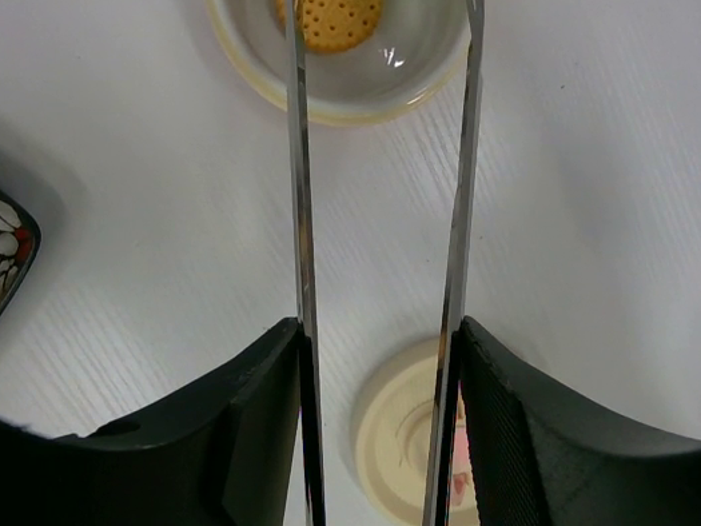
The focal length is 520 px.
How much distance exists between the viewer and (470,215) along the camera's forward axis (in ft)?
0.91

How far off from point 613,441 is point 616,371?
27.6 cm

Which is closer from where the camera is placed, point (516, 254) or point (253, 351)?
point (253, 351)

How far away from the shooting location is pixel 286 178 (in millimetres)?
268

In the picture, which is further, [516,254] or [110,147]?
[516,254]

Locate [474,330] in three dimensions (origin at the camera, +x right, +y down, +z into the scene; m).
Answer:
(0.032, 0.017, 0.131)

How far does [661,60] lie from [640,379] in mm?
185

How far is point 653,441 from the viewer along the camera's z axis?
0.207 feet

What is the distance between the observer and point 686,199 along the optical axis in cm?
29.0

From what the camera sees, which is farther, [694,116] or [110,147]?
[694,116]

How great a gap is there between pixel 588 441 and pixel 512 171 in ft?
0.76

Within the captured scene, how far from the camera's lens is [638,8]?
267mm

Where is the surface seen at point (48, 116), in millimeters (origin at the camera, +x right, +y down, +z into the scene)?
(-144, -70, 253)

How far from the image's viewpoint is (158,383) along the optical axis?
28.2 cm

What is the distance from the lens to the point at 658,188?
0.942ft

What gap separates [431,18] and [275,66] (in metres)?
0.07

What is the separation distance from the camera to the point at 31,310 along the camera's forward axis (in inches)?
10.59

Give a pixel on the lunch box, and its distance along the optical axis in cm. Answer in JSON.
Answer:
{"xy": [341, 108], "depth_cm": 21.4}
